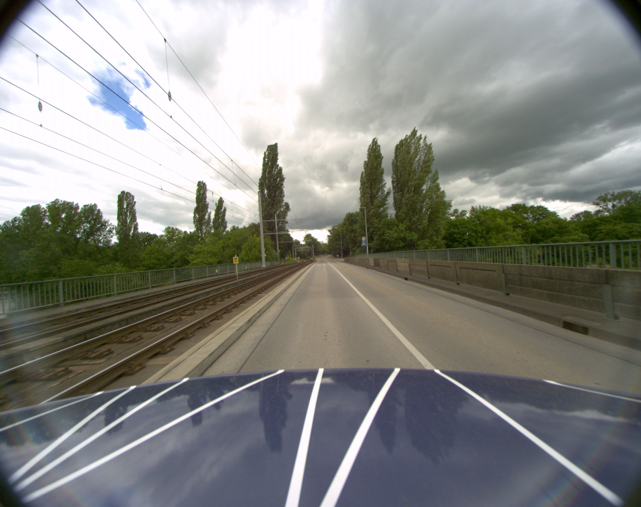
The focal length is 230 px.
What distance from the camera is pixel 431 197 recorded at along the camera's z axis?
45.8 metres

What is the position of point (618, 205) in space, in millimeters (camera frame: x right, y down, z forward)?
(103699, -17561, 78608)

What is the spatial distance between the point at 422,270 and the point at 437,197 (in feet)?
130

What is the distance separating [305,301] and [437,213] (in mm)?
43213

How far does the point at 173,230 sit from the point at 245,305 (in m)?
86.0

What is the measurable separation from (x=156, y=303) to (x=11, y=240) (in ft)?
286

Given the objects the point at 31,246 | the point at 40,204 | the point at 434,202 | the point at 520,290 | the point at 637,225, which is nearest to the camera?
the point at 520,290

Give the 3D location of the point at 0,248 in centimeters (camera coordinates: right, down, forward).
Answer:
(-8053, -188, 5634)

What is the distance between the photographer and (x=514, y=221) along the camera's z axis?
172 ft

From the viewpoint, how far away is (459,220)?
56.3m

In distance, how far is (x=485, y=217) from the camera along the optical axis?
56.5 meters

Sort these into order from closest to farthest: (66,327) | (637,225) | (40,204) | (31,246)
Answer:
(66,327) < (40,204) < (31,246) < (637,225)

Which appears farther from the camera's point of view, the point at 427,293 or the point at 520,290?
the point at 427,293

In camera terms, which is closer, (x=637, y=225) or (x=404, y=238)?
(x=404, y=238)

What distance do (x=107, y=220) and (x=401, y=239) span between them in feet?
272

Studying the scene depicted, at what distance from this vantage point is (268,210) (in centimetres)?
5674

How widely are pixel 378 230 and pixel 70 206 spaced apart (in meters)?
85.6

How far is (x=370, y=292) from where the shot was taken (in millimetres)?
9191

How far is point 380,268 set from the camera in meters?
18.3

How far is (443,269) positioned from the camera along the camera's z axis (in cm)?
871

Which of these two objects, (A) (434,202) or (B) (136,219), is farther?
(B) (136,219)

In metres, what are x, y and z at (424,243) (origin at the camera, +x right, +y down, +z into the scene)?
(19.44, -2.38, 42.42)

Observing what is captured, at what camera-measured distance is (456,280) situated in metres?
7.83
